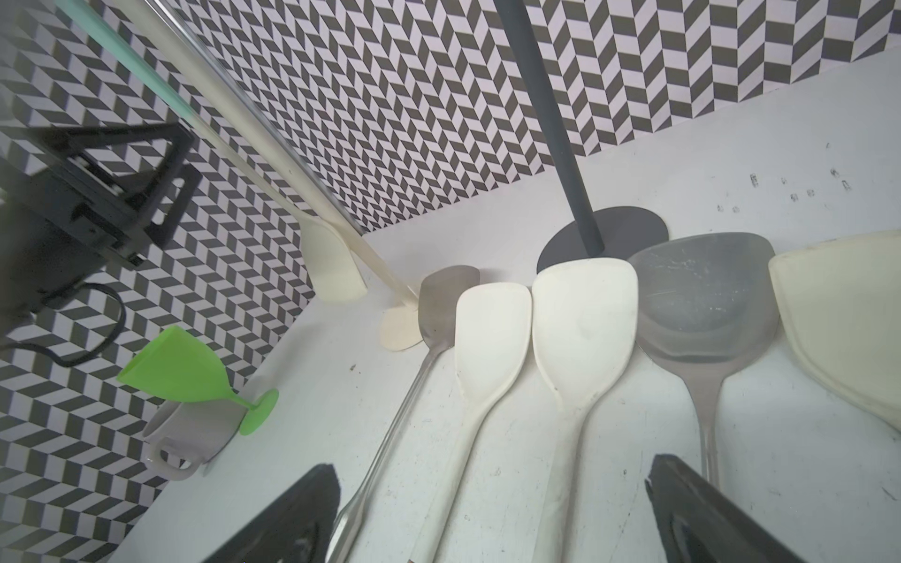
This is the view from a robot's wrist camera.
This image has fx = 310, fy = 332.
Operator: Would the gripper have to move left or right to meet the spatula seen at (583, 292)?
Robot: right
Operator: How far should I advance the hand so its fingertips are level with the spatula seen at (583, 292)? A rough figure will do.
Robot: 17 cm
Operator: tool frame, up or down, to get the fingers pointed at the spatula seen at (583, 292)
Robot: down
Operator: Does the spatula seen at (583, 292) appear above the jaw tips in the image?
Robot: yes
